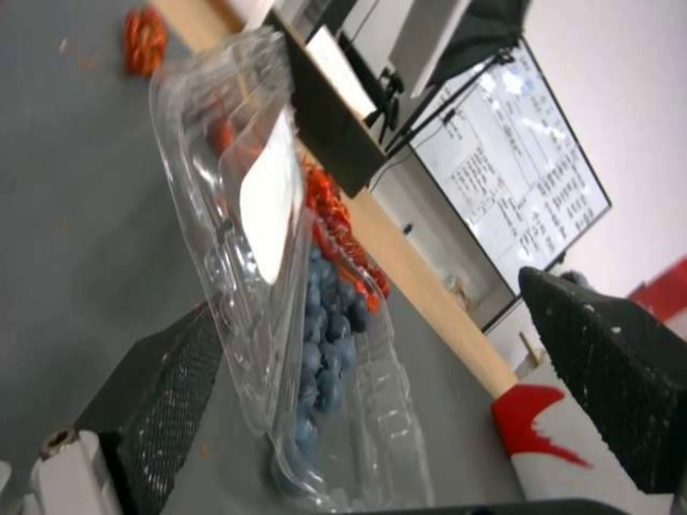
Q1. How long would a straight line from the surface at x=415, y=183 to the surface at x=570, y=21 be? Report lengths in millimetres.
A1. 1351 mm

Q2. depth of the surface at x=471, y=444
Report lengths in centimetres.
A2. 40 cm

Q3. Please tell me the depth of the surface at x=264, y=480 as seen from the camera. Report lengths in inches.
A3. 7 in

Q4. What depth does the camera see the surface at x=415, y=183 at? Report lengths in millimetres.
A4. 3028 mm

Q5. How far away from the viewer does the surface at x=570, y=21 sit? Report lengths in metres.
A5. 2.31 m

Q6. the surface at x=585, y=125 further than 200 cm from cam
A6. yes

